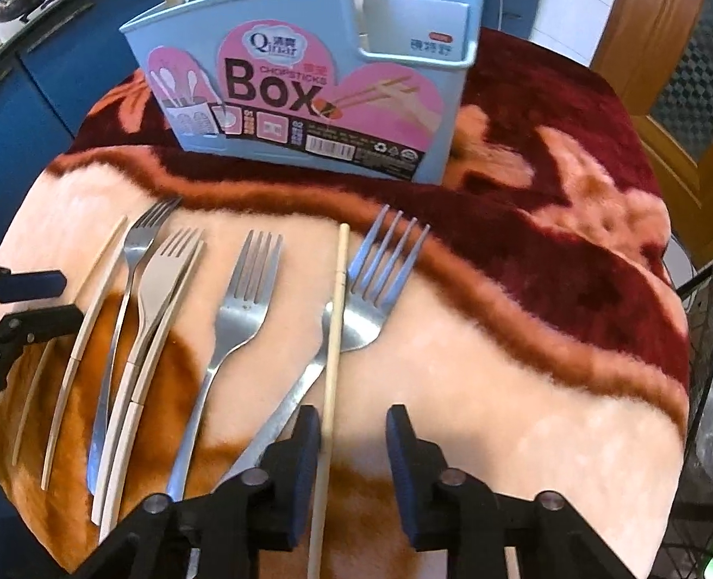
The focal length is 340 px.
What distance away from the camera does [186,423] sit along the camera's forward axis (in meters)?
0.12

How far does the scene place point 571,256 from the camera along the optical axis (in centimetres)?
15.2

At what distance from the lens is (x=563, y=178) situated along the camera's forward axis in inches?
7.33

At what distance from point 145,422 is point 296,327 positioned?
0.09 meters

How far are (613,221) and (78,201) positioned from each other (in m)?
0.40

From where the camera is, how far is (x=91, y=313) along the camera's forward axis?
144mm

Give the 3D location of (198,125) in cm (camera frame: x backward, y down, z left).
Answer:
(-17.5, -10.6, 9.7)

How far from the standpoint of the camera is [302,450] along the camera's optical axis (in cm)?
8.7

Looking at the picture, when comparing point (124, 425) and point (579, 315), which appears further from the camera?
point (579, 315)

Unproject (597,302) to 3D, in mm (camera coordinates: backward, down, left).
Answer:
(-141, 2, -125)

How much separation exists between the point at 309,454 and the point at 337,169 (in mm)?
148

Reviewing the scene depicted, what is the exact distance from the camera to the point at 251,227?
16.3 centimetres

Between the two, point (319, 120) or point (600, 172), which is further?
point (600, 172)

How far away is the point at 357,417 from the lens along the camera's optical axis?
125mm

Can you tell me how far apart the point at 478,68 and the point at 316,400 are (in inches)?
11.72

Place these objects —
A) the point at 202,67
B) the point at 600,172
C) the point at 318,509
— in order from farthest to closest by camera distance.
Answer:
the point at 600,172 > the point at 202,67 > the point at 318,509

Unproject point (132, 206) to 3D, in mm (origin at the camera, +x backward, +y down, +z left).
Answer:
(-179, -60, 146)

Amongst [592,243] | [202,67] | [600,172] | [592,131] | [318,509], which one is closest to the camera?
[318,509]

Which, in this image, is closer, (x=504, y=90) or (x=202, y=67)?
(x=202, y=67)

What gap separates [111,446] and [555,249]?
244mm

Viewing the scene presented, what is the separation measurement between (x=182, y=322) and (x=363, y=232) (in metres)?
0.10

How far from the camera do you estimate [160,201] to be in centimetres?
17.7

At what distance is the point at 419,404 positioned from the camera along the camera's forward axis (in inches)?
4.95
